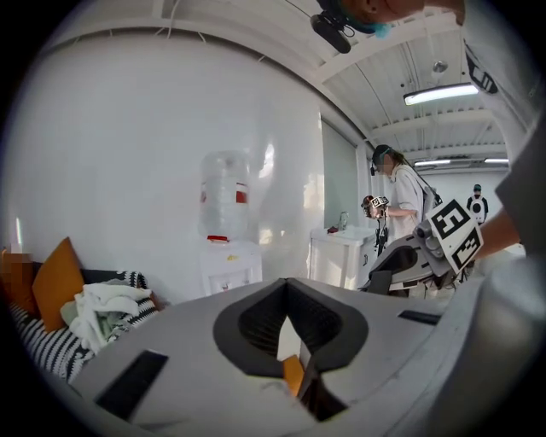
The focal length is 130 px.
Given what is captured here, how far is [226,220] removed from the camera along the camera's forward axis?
575mm

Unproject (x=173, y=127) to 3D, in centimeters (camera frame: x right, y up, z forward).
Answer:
(-61.1, 50.9, 54.1)

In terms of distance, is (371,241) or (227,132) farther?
(371,241)

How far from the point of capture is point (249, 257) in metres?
0.584

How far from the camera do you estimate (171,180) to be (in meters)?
0.577

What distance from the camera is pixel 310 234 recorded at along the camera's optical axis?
122.0 cm

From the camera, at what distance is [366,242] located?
3.468 feet

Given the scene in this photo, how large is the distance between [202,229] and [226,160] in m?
0.349

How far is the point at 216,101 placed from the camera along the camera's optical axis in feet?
2.158

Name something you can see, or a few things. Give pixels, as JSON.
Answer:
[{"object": "clear bottle", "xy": [220, 192]}]

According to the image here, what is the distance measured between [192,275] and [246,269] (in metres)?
0.392

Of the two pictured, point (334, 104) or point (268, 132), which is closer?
point (268, 132)

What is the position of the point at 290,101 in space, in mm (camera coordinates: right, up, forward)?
(122, 1111, 1027)

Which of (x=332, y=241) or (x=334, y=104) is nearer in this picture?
(x=332, y=241)

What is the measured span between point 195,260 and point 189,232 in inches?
6.81

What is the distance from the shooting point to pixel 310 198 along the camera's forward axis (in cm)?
121.2

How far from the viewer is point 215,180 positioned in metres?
0.542

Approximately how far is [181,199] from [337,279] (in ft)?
4.291
